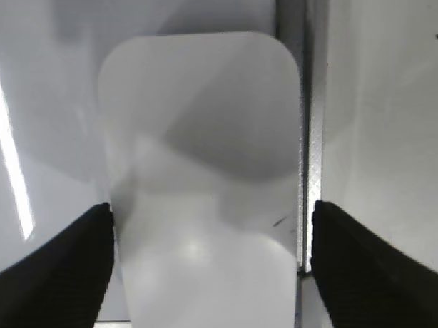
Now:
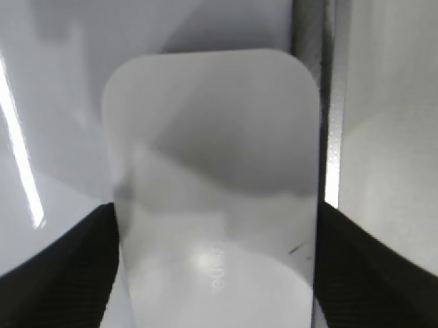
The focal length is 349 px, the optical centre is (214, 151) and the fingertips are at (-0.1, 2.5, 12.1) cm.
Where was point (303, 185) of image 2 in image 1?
[285, 164]
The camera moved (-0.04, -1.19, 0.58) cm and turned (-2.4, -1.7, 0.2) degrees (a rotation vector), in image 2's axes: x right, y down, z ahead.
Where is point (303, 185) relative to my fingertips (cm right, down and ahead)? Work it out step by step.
Match in image 1: (285, 164)
Lens distortion: small
With the camera's turn undone = (285, 164) rotated by (2.4, 1.7, -0.2) degrees = (296, 149)
Parallax in y = 149 - 185 = -36 px
Pixels from centre = 149 - 151 = -2 px
Depth = (focal length · move down - pixels from centre · move ahead) / parallax = (349 · (-1.19) - (-2) · 0.58) / (-36) = (-415.31 - (-1.16)) / (-36) = -414.15 / (-36) = 11.5 cm
Right of the camera = (x - centre x) · depth / focal length = (303 - 214) · 11.5 / 349 = 2.9 cm
Down from the camera = (y - centre y) · depth / focal length = (185 - 151) · 11.5 / 349 = 1.1 cm
From the fingertips = (right, down, depth) - fingertips = (2.9, 1.1, 11.5) - (-0.1, 2.5, 12.1) = (3.0, -1.4, -0.6) cm
Between the fingers? maybe
